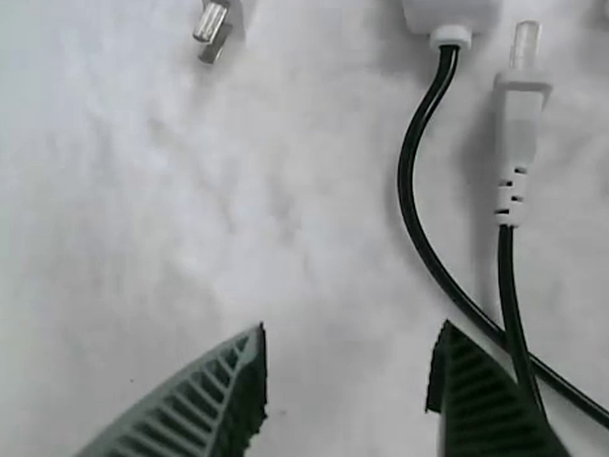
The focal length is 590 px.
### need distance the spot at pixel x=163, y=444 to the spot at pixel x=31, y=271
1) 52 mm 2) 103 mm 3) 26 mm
2

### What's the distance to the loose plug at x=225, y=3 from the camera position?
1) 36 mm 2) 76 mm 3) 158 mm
3

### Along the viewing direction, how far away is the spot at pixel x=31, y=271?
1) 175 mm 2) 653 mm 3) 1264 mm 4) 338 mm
1

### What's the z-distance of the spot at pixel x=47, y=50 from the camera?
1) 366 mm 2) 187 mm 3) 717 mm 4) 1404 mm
2

